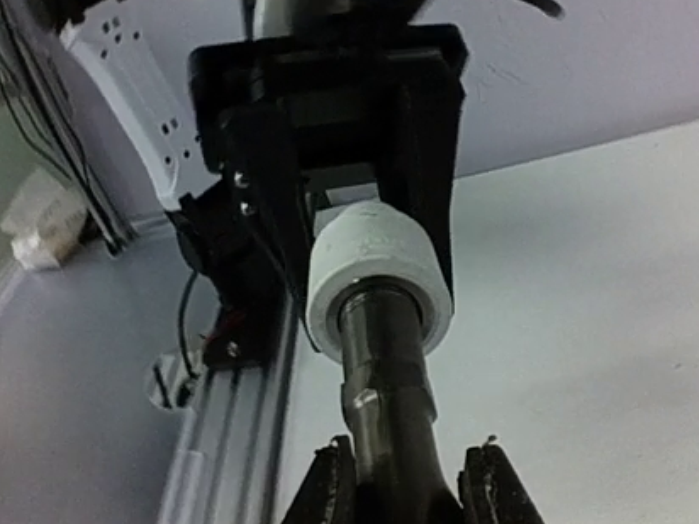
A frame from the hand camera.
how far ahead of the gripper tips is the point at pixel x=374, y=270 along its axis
54 mm

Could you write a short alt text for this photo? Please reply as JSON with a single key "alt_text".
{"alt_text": "Close-up of a dark tube meeting a rounded white piece held between the jaws of a black robotic gripper"}

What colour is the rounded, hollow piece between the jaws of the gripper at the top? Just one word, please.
White

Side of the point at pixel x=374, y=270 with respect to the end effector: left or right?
Left

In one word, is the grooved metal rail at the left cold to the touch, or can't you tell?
Unknown

